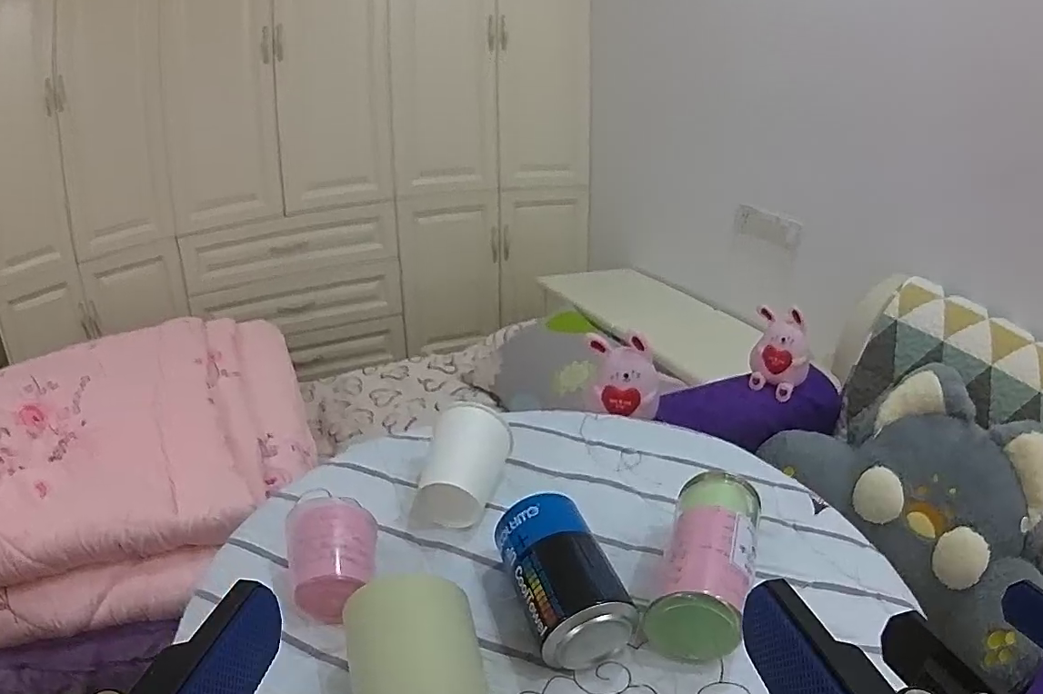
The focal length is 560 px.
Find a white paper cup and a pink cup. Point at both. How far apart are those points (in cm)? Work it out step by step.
White paper cup: at (472, 442), depth ~ 44.7 cm
Pink cup: at (330, 532), depth ~ 35.3 cm
Difference across the image ~ 10.5 cm
Depth difference = 44.7 - 35.3 = 9.4 cm
Total distance = sqrt(difference across the image**2 + depth difference**2) = sqrt(10.5**2 + 9.4**2) = 14.1 cm
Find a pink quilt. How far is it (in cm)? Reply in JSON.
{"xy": [88, 479], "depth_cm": 72.7}
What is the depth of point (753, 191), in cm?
133.7
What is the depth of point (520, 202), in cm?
201.8
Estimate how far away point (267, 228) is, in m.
1.701
